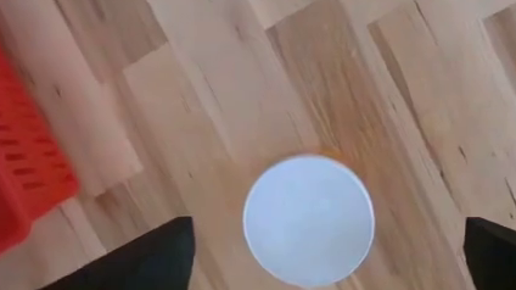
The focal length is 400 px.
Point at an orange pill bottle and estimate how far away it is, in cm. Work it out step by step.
Pixel: (309, 221)
Edges: (242, 221), (374, 221)
Span in pixels = 374 - 242 = 132 px
Physical span ~ 4.4 cm
Depth = focal length * physical span / span in pixels = 400 * 4.4 / 132 = 13.3 cm
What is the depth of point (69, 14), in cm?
19.9
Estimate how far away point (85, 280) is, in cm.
6.9
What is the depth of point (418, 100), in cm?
18.7
